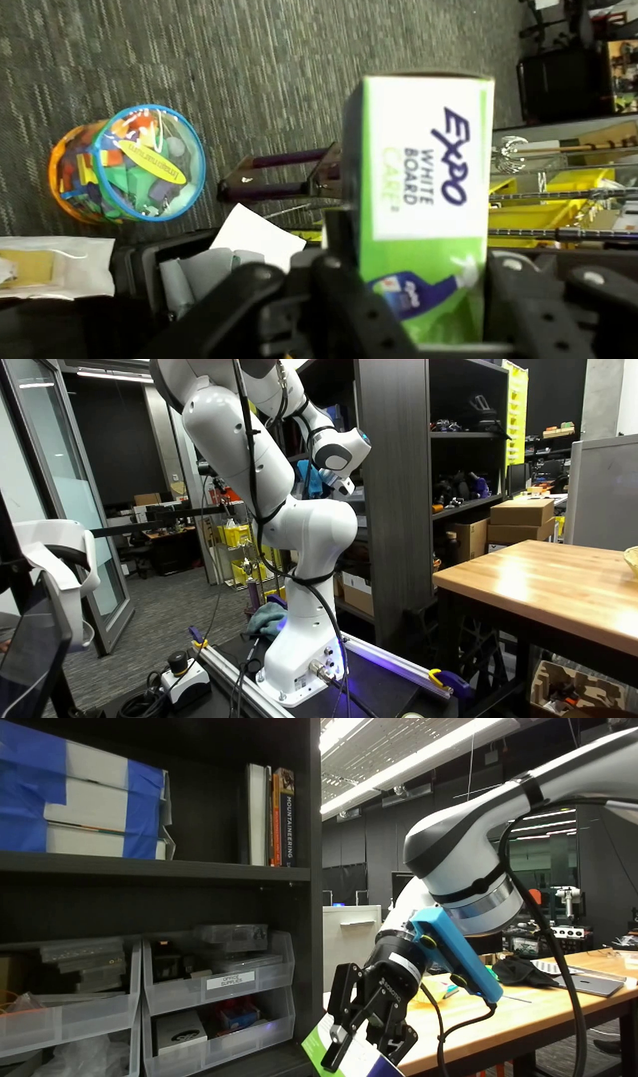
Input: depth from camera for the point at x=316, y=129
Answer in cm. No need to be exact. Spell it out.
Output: Two hundred thirty-three centimetres.
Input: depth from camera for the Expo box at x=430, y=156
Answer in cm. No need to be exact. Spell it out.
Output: Thirteen centimetres.
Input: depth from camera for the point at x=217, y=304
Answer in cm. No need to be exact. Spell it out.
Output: Ten centimetres.
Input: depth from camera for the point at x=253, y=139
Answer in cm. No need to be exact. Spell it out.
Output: One hundred ninety-eight centimetres.
